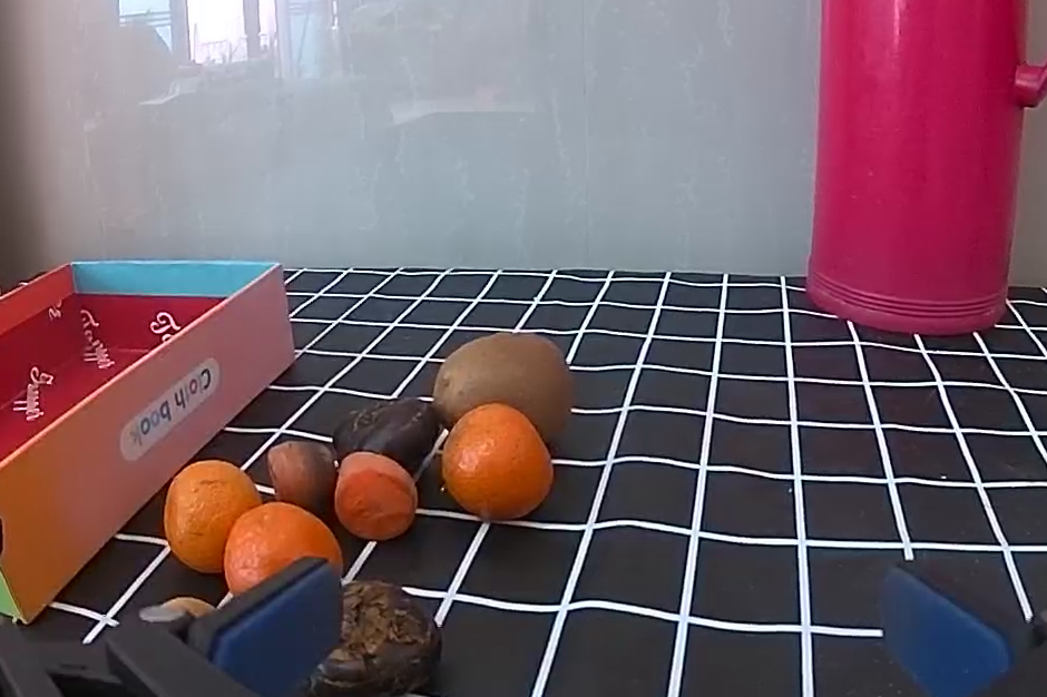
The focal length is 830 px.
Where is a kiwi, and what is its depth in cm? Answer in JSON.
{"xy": [519, 370], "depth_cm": 33.0}
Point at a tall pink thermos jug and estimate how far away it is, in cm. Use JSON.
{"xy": [927, 84], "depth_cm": 42.6}
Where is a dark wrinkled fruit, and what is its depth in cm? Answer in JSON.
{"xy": [389, 651], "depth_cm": 21.6}
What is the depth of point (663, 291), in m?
0.539
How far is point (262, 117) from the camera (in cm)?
60.5
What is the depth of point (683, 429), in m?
0.371
